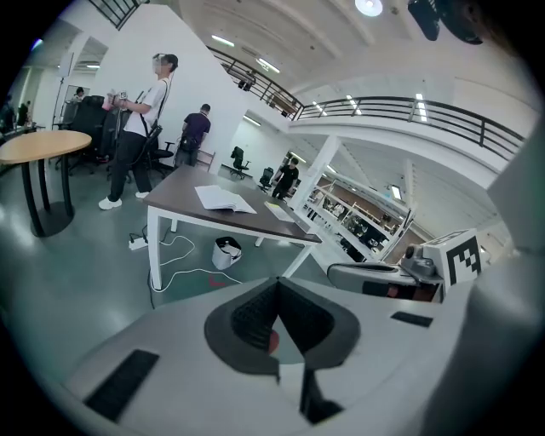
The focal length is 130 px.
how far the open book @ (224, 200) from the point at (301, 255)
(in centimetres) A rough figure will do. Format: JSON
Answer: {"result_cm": 84}
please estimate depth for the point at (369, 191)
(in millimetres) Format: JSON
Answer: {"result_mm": 1894}
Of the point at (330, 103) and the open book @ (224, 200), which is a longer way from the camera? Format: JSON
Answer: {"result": "point at (330, 103)"}
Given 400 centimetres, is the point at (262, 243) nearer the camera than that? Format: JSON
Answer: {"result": true}
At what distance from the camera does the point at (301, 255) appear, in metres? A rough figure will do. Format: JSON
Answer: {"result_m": 1.17}
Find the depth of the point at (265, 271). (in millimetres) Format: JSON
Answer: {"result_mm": 1514}
